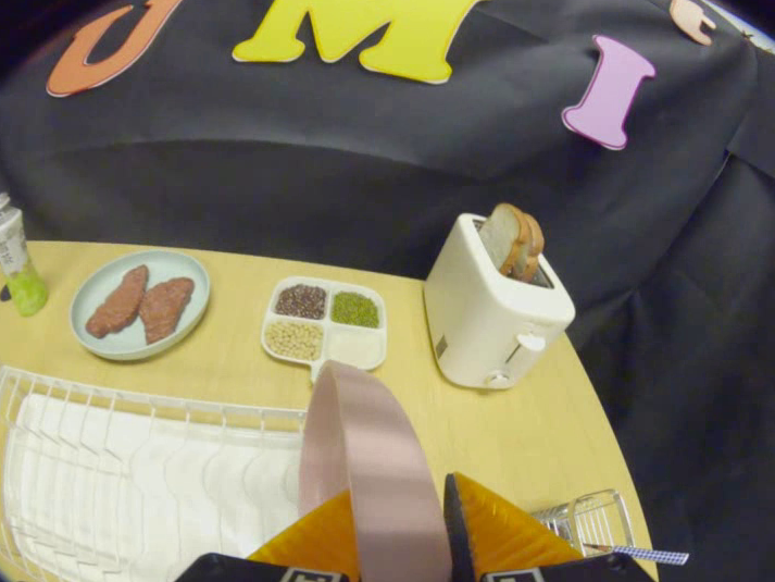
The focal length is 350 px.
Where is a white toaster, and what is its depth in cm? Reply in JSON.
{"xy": [491, 312], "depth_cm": 37.6}
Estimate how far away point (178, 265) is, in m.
0.45
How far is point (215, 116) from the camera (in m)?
0.36
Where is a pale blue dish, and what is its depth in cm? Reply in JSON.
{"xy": [136, 337], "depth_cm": 34.8}
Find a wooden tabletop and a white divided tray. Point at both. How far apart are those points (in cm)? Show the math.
Wooden tabletop: at (497, 432), depth ~ 44.0 cm
White divided tray: at (325, 323), depth ~ 47.2 cm
Difference across the image ~ 28.5 cm
Depth difference = 47.2 - 44.0 = 3.2 cm
Distance = sqrt(difference across the image**2 + depth difference**2) = sqrt(28.5**2 + 3.2**2) = 28.7 cm
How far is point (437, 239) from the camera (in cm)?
65.2
